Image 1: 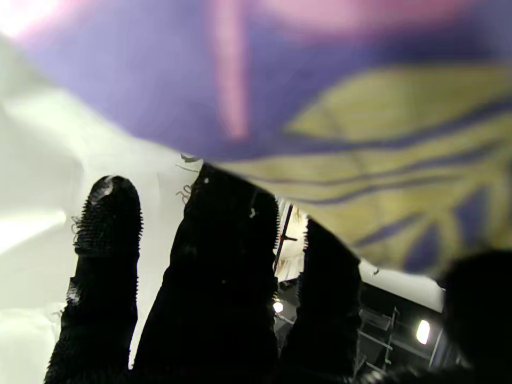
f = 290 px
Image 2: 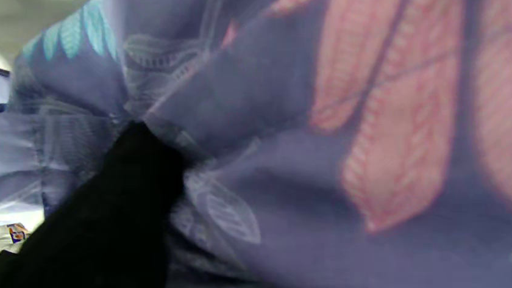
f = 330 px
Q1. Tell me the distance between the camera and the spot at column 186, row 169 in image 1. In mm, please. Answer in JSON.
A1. {"value_mm": 896}

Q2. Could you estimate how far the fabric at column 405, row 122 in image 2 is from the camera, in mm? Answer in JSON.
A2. {"value_mm": 60}

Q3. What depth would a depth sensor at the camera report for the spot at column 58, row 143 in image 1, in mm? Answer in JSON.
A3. {"value_mm": 573}

